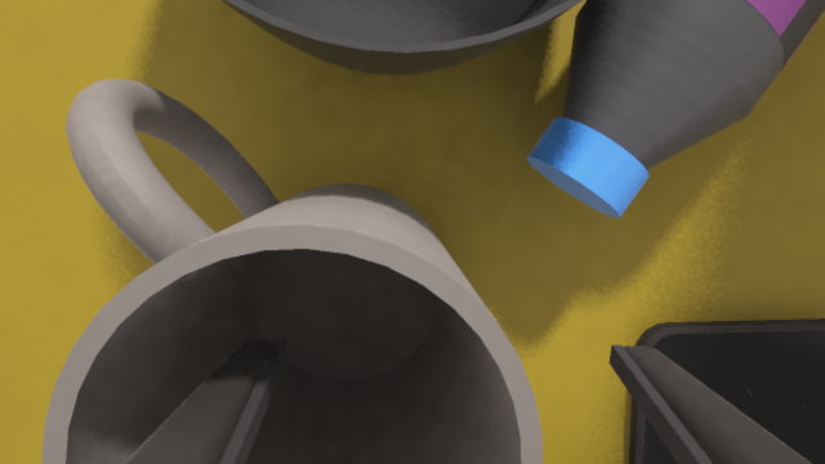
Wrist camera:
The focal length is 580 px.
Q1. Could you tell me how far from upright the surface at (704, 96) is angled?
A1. 58 deg

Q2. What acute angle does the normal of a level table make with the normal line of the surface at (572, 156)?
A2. 34 deg

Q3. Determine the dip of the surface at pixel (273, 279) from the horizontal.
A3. 0 deg

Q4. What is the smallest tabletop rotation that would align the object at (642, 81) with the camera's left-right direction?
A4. 56 deg

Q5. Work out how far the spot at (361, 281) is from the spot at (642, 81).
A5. 3.9 inches

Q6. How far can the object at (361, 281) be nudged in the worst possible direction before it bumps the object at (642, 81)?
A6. 1.3 inches

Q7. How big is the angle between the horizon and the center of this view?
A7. 82 deg

